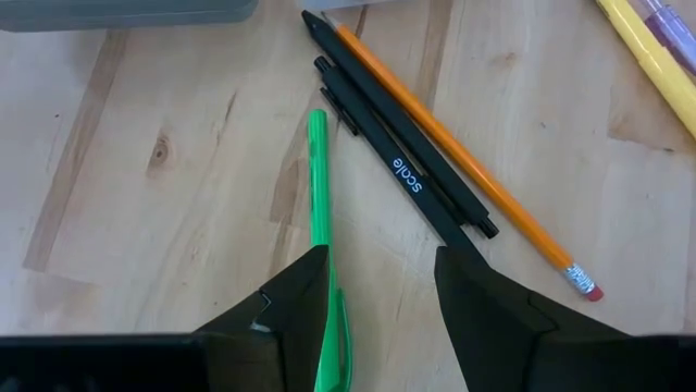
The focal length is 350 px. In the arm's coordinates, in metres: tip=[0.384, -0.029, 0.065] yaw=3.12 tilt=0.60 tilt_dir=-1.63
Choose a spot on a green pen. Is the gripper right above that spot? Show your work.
Green pen: at (318, 180)
Going straight down, the gripper lands at: (370, 270)
Gap right in the picture ≈ -0.025 m
Gap up in the picture ≈ 0.041 m
Picture right, in the arm's axes = (cos(yaw), sin(yaw)) = (cos(3.12), sin(3.12)) = (-1.000, 0.022)
Picture up, in the arm's axes = (-sin(yaw), cos(yaw)) = (-0.022, -1.000)
Move = gap right × picture right + gap up × picture up = -0.025 × (-1.000, 0.022) + 0.041 × (-0.022, -1.000) = (0.024, -0.042) m
Goal = tip + move = (0.384, -0.029) + (0.024, -0.042) = (0.408, -0.071) m
Distance to move = √(0.024² + (-0.042)²) = 0.048 m
Lined up (within 0.02 m)? 0.048 ≥ 0.02, so no
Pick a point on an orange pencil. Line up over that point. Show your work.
Orange pencil: at (457, 163)
Going straight down, the gripper lands at: (370, 270)
Gap right in the picture ≈ 0.043 m
Gap up in the picture ≈ 0.051 m
Picture right, in the arm's axes = (cos(yaw), sin(yaw)) = (cos(3.12), sin(3.12)) = (-1.000, 0.022)
Picture up, in the arm's axes = (-sin(yaw), cos(yaw)) = (-0.022, -1.000)
Move = gap right × picture right + gap up × picture up = 0.043 × (-1.000, 0.022) + 0.051 × (-0.022, -1.000) = (-0.044, -0.050) m
Goal = tip + move = (0.384, -0.029) + (-0.044, -0.050) = (0.340, -0.079) m
Distance to move = √((-0.044)² + (-0.050)²) = 0.067 m
Lined up before the move (within 0.02 m)? 0.067 ≥ 0.02, so no
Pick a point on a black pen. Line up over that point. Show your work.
Black pen: at (397, 163)
Going straight down, the gripper lands at: (370, 270)
Gap right in the picture ≈ 0.013 m
Gap up in the picture ≈ 0.048 m
Picture right, in the arm's axes = (cos(yaw), sin(yaw)) = (cos(3.12), sin(3.12)) = (-1.000, 0.022)
Picture up, in the arm's axes = (-sin(yaw), cos(yaw)) = (-0.022, -1.000)
Move = gap right × picture right + gap up × picture up = 0.013 × (-1.000, 0.022) + 0.048 × (-0.022, -1.000) = (-0.014, -0.048) m
Goal = tip + move = (0.384, -0.029) + (-0.014, -0.048) = (0.370, -0.077) m
Distance to move = √((-0.014)² + (-0.048)²) = 0.050 m
Lined up before the move (within 0.02 m)? 0.050 ≥ 0.02, so no
